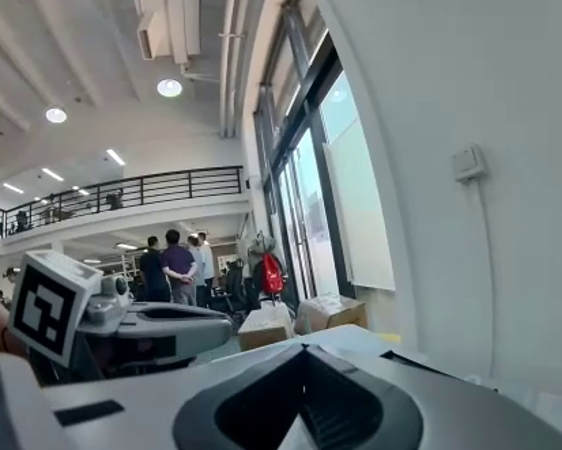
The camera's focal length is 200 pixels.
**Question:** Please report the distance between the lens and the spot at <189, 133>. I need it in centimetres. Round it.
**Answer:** Looks like 523cm.

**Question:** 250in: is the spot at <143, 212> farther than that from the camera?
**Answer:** No.

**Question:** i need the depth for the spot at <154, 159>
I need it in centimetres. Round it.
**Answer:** 497cm or so.

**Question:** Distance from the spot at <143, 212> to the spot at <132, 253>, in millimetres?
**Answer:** Roughly 1157mm.

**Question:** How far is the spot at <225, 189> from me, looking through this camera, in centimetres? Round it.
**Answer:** The spot at <225, 189> sits about 521cm away.

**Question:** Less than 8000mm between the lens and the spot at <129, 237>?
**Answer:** Yes.

